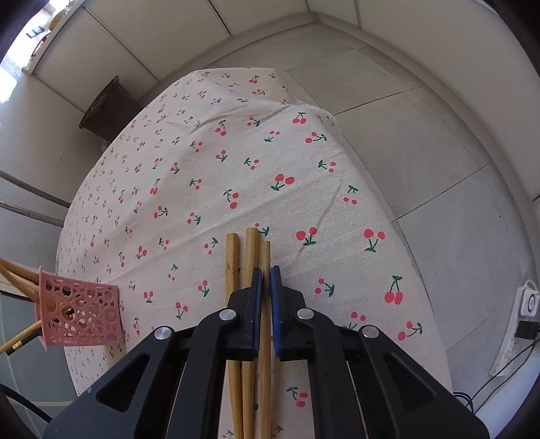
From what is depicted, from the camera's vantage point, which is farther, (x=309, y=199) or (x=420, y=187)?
(x=420, y=187)

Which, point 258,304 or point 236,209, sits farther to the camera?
point 236,209

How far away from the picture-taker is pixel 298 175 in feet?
0.478

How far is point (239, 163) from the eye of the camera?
6.59 inches

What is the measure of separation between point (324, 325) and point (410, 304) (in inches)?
2.68

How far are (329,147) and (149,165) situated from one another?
19.1 centimetres

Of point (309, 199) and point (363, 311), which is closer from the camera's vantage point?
point (363, 311)

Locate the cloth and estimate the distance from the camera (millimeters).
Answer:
(189,162), 181 millimeters

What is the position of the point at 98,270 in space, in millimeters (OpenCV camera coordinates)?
(-228, 64, 208)

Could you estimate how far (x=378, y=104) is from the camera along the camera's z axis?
16.53 inches

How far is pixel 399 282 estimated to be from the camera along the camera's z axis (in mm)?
102

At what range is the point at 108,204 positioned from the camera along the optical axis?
0.222 m

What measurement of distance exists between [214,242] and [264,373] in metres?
0.101

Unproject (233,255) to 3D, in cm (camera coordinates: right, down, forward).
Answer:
(-2.3, 2.2, 13.9)

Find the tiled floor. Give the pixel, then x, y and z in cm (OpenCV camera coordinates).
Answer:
(438, 162), at (38.5, -13.5, 33.0)

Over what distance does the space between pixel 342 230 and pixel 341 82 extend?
0.572m

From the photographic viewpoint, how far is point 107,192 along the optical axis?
23.5 centimetres

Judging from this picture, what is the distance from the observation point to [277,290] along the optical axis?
0.319 ft

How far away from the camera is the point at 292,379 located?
105mm
